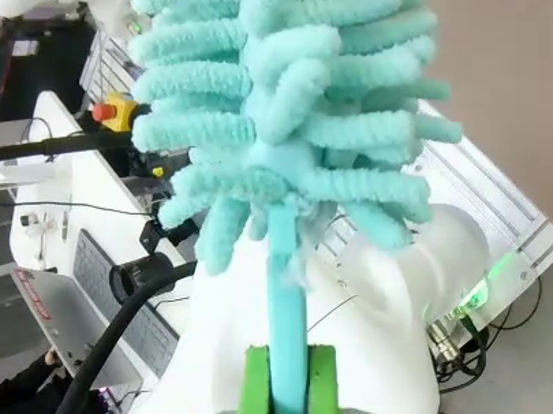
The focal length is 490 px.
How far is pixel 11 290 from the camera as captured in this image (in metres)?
2.831

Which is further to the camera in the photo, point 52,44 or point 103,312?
point 52,44

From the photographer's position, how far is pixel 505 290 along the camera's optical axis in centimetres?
62.8

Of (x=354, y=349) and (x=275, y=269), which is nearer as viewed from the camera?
(x=275, y=269)

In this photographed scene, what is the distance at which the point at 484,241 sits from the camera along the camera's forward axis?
638mm

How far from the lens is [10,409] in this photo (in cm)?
141.9

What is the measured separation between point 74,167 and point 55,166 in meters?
0.046

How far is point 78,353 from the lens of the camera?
941 millimetres

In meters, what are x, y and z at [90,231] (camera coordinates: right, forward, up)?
(-0.423, 1.073, -0.050)

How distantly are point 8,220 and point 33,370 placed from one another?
2052 mm

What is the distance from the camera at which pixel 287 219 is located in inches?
4.19

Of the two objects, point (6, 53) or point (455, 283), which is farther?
point (6, 53)

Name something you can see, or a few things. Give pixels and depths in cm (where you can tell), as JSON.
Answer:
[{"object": "red stop button", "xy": [112, 109], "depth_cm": 102.2}, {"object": "teal duster", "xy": [283, 89]}]

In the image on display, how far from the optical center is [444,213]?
645 millimetres

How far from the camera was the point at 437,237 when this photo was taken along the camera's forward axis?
576 mm

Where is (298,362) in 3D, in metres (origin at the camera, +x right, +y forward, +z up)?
(0.005, 0.118, -0.039)

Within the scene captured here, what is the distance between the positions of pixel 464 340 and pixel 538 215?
0.666 feet

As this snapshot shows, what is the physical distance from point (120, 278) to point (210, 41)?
83.1cm
